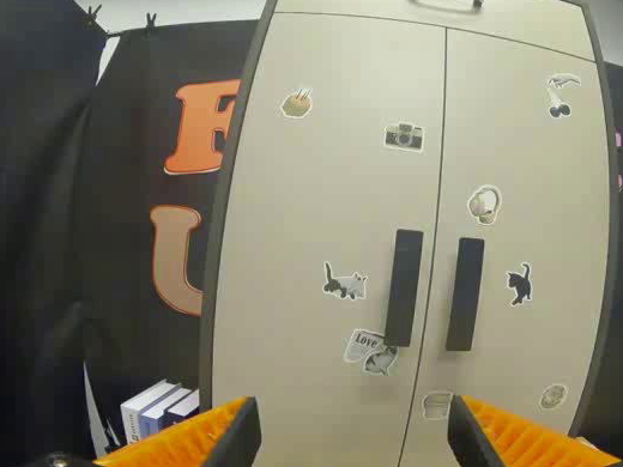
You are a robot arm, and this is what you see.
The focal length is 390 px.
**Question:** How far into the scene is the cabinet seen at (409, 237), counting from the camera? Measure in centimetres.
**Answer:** Approximately 40.3 cm

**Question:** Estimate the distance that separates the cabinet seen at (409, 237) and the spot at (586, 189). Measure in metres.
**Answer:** Approximately 0.269 m

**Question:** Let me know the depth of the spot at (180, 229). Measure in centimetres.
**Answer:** Approximately 99.4 cm

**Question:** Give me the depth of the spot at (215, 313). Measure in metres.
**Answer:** Approximately 0.456 m

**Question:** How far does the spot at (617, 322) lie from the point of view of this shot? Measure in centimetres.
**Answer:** Approximately 76.8 cm

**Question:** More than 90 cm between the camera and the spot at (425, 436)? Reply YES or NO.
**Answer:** NO

